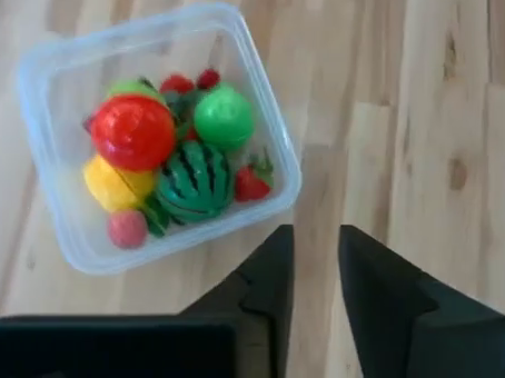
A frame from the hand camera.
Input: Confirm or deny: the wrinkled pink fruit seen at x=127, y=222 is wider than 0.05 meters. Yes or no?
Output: No.
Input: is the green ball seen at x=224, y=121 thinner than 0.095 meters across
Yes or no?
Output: Yes.
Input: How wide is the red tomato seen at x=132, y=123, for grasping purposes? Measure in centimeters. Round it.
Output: 5 centimeters.
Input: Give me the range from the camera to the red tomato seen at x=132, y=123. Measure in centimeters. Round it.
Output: 23 centimeters.
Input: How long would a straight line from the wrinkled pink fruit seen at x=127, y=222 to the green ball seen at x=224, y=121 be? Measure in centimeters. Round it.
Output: 10 centimeters.
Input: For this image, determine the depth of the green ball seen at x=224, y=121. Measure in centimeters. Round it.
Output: 27 centimeters.
